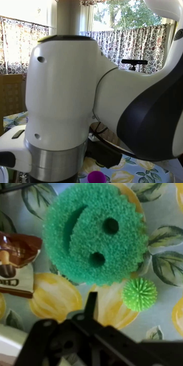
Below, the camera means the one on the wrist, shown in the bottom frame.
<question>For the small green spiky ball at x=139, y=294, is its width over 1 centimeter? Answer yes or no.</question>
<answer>yes</answer>
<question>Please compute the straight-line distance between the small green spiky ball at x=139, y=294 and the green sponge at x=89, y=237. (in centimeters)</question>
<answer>7.8 centimeters</answer>
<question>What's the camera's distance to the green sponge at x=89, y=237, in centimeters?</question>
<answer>17.1 centimeters</answer>
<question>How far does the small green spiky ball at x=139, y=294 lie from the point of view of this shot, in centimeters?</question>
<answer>19.6 centimeters</answer>
